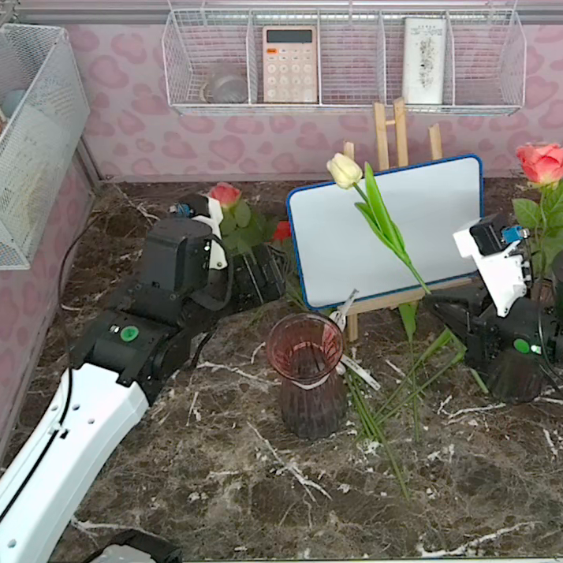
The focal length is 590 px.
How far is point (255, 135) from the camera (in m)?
1.194
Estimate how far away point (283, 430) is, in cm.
88.7
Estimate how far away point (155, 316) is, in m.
0.563
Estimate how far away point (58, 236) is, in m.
1.155
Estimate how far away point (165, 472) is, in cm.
85.9
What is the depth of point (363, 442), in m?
0.882
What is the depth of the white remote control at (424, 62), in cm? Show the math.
True span ≈ 13.6 cm
Edge pixels: (424, 17), (424, 106)
Apparent span = 106 - 17 = 89 px
Distance = focal length × true span / apparent span = 590 × 13.6 / 89 = 90.2 cm
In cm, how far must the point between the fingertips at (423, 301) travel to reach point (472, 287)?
6.5
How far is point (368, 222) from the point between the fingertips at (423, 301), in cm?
11.0
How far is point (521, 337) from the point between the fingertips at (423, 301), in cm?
12.6
